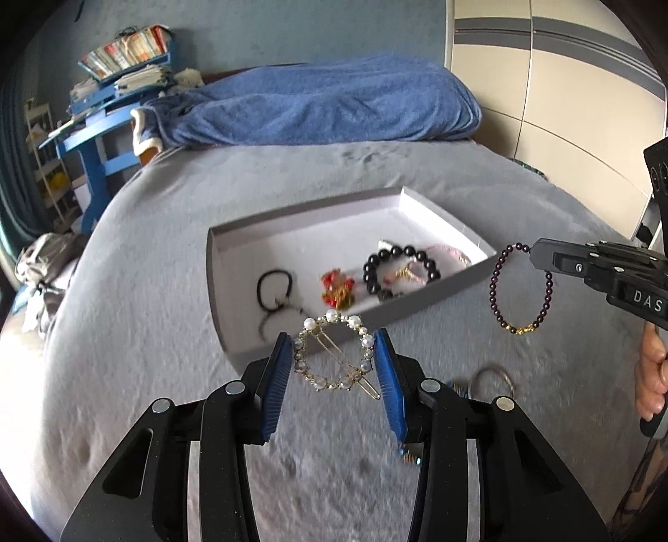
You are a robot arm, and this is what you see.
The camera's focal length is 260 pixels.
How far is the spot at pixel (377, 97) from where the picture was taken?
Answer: 833 millimeters.
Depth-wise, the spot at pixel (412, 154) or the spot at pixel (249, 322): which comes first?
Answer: The spot at pixel (249, 322).
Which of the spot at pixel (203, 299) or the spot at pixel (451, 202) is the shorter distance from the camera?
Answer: The spot at pixel (203, 299).
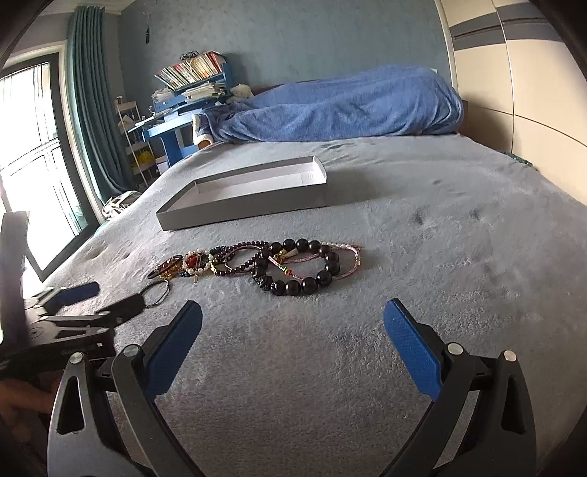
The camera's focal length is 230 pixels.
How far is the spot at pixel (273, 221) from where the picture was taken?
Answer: 322 millimeters.
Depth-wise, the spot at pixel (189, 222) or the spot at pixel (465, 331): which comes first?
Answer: The spot at pixel (465, 331).
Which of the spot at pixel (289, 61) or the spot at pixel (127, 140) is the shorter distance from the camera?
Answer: The spot at pixel (289, 61).
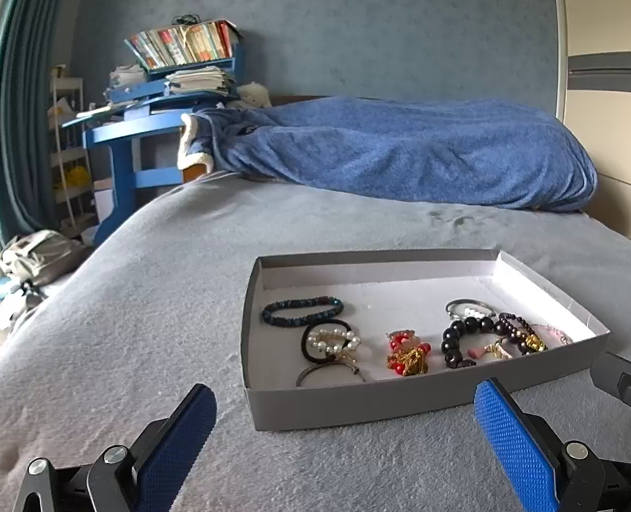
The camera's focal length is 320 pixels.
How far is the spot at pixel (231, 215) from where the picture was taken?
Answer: 608 millimeters.
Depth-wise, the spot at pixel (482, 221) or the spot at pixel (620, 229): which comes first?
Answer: The spot at pixel (482, 221).
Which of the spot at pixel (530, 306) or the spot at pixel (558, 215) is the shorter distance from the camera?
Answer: The spot at pixel (530, 306).
